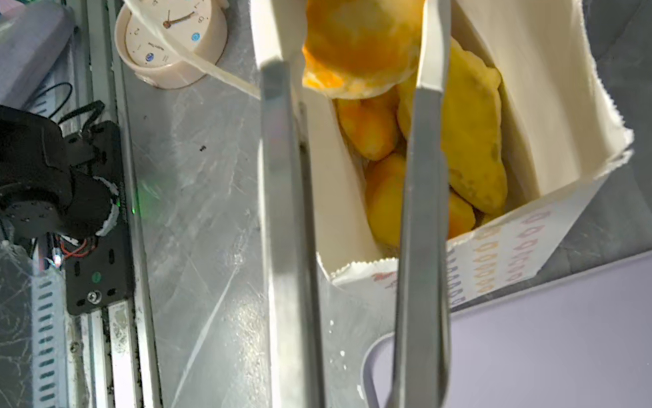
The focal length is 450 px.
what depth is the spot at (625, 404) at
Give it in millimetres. Depth: 343 millimetres.
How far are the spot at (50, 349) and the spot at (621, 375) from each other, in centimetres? It comes to 53.8 centimetres.
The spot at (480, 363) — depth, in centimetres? Approximately 37.8 centimetres.
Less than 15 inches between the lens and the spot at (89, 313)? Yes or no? No
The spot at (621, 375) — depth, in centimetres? It's about 34.9 centimetres away.
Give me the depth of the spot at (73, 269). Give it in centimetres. It's about 49.7 centimetres away.
